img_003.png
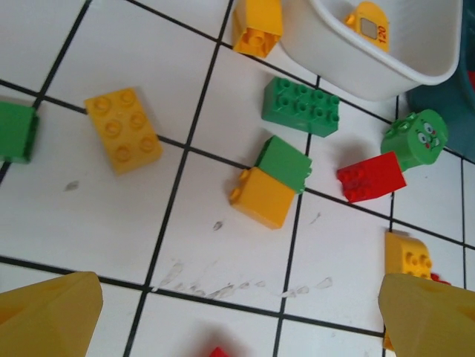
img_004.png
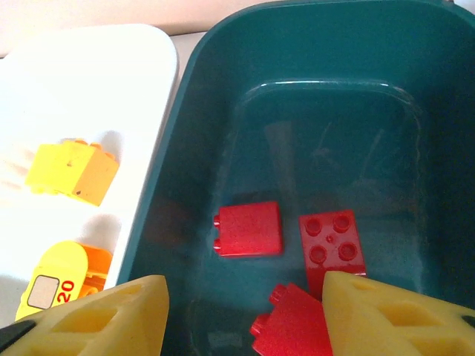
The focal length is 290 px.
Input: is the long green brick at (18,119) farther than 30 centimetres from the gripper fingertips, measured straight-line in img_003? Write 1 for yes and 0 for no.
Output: 0
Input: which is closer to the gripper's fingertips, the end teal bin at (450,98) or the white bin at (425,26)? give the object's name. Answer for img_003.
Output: end teal bin
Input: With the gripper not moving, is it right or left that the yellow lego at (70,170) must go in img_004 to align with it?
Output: right
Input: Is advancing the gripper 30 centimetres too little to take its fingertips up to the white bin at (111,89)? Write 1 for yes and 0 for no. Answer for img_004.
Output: 0
